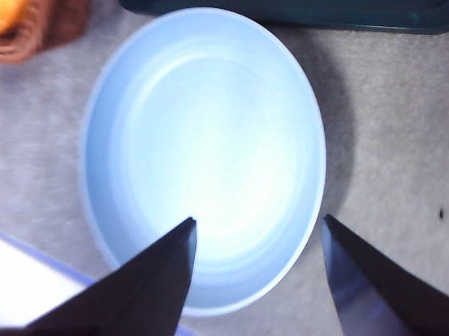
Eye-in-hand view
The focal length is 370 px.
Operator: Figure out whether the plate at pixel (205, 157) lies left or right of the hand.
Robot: Left!
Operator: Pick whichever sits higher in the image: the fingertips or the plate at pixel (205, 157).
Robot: In the image, the plate at pixel (205, 157) appears higher than the fingertips.
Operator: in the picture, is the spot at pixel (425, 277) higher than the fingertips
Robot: No.
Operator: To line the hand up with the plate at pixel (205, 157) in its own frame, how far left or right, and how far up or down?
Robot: You'd move 39 mm to the left and 36 mm down.
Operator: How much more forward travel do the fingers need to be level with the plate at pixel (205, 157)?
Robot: About 139 mm, forward only.
